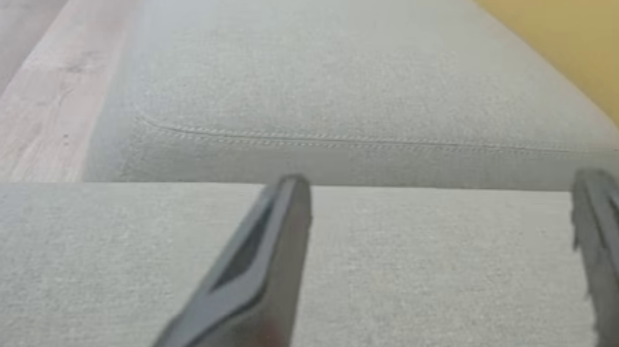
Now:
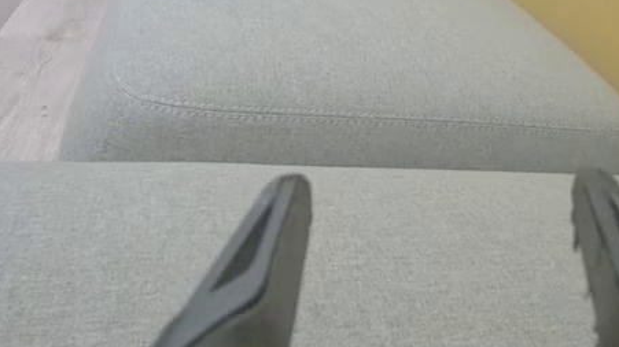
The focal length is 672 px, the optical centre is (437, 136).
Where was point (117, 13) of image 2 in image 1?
[136, 46]
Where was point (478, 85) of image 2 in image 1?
[471, 110]
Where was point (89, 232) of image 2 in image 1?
[114, 242]
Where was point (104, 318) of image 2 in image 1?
[128, 313]
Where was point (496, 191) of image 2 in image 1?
[480, 206]
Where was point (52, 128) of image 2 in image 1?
[73, 155]
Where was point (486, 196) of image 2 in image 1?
[471, 211]
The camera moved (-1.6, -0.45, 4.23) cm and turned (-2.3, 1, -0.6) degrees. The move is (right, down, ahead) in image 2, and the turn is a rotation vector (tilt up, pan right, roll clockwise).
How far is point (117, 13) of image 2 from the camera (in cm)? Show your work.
In image 1: (136, 46)
Lens distortion: small
Without the rotation = (136, 46) rotated by (2.3, -1, 0.6) degrees = (121, 14)
Disparity in x = 121 - 117 = 4 px, too small to triangulate
Estimated depth ≈ 67.9 cm
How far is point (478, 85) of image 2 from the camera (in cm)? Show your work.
In image 1: (471, 110)
Lens distortion: small
Without the rotation = (471, 110) rotated by (2.3, -1, 0.6) degrees = (460, 83)
Disparity in x = 460 - 478 = -18 px
Pixels from centre = 460 - 437 = 23 px
Depth = (focal length · move right - pixels from centre · move ahead) / disparity = (672 · (-1.6) - 23 · 4.23) / (-18) = (-1075.2 - 97.29) / (-18) = -1172.49 / (-18) = 65.1 cm
